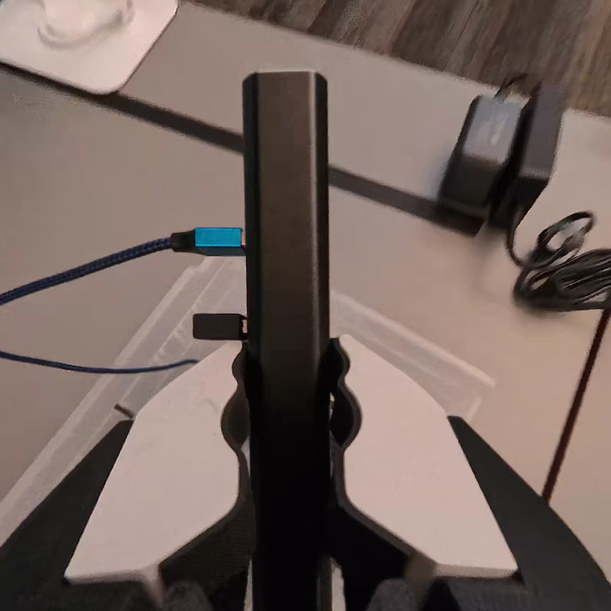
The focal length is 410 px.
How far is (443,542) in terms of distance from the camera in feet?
0.203

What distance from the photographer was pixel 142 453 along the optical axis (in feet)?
0.262

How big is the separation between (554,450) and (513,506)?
12.24 inches

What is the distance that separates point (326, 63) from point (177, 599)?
1.812ft

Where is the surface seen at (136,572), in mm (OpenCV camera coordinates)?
(-26, 41, 56)

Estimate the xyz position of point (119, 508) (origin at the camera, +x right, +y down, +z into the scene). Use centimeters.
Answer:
(-3.3, 3.7, 6.7)

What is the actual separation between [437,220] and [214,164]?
23.8 cm

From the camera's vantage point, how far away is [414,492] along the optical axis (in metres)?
0.071

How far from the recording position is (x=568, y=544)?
0.062 metres

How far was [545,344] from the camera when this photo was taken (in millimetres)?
359

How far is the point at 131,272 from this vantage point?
16.13 inches

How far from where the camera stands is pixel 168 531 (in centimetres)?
6.3

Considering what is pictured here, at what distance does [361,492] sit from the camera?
7.1 centimetres

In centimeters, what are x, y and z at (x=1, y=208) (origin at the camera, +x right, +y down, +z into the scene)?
(-32.6, -9.6, 45.1)

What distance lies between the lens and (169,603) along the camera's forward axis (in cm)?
5.2
